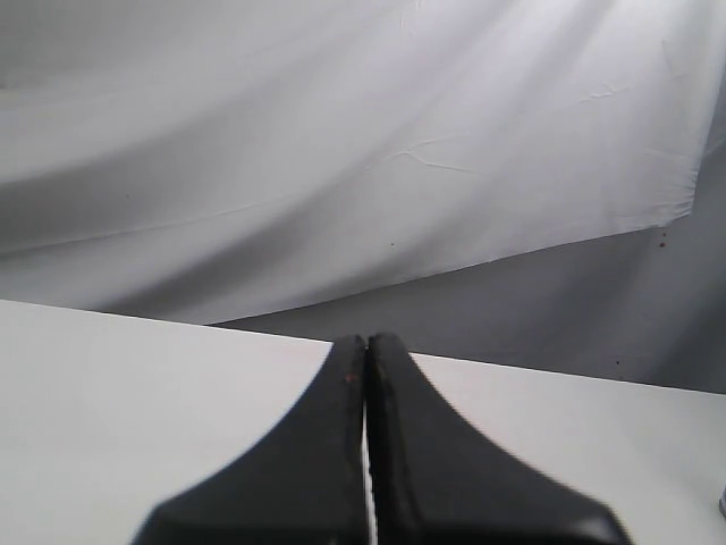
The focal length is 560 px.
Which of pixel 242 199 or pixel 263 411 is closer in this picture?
pixel 263 411

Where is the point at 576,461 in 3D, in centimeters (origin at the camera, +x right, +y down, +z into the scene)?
(22.9, 22.7, 59.7)

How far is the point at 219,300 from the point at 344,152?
0.373 m

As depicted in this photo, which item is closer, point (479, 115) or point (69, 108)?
point (69, 108)

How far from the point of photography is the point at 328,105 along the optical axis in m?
0.960

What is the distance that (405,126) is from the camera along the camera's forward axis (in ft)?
3.290

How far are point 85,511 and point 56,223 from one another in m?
0.657

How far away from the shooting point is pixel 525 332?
1.193 metres

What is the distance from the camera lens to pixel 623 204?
1089mm

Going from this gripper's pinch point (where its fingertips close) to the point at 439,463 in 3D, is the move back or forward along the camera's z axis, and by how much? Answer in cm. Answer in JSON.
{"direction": "back", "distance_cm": 5.1}

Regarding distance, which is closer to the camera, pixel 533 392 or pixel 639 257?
pixel 533 392

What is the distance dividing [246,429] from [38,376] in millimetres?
218

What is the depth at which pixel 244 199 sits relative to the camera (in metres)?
1.004

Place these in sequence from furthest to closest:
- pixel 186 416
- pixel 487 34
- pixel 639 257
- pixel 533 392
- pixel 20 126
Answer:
pixel 639 257 > pixel 487 34 > pixel 20 126 > pixel 533 392 > pixel 186 416

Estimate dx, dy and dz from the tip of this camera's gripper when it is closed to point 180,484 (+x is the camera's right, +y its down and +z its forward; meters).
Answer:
(-0.151, 0.165, 0.348)

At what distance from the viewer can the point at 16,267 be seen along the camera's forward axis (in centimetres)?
97.3

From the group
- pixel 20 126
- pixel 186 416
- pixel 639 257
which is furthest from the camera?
pixel 639 257

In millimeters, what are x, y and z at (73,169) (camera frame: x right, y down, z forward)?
(-469, -126, 918)

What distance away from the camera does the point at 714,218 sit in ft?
3.474

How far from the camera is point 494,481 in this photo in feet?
0.209

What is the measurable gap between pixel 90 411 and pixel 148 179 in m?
0.513

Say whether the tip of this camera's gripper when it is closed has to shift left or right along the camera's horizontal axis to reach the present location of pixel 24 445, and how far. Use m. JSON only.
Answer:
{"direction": "left", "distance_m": 0.285}

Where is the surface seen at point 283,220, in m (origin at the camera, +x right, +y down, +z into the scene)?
(-0.144, -0.049, 1.029)

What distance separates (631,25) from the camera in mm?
955

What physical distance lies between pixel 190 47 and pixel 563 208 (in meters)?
0.733

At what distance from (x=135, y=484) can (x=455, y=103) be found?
0.784 metres

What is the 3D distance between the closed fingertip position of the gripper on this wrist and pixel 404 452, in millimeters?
48
